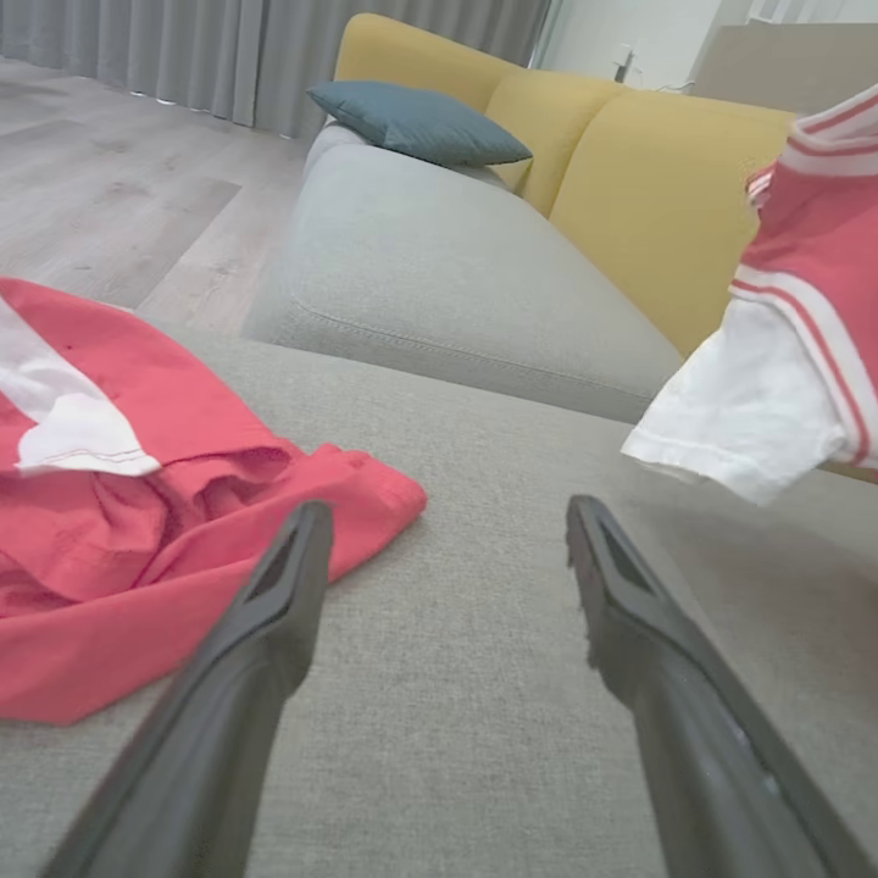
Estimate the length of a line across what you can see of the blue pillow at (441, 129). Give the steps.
Actual size ≈ 65.1 cm
Edges: (310, 89), (529, 157)
Apparent size = sqrt((529 - 310)^2 + (157 - 89)^2) = 229 px
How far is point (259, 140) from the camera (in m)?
2.964
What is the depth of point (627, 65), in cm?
204.7
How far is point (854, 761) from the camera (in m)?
0.242
